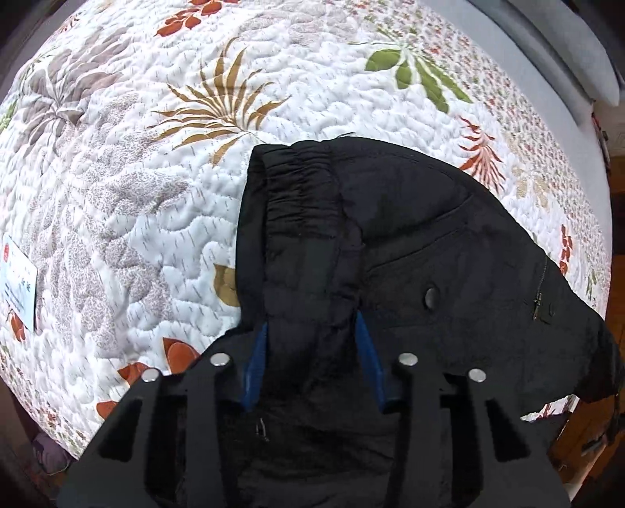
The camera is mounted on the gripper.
Operator: distance from camera to the spot at (247,364) in centimetres?
Robot: 7.6 centimeters.
Operator: Tell me the distance from the camera to the spot at (173,412). In centimetres, please.
Robot: It's roughly 6.1 centimeters from the lens.
Operator: Calculate the distance from the spot at (343,290) to the spot at (173,412). In centimetres, please.
Robot: That's roughly 9.8 centimeters.
Operator: By how much does the camera's distance to the spot at (230,115) exceed its distance to the spot at (343,290) in centimetres?
Robot: It's 2.3 centimeters farther away.
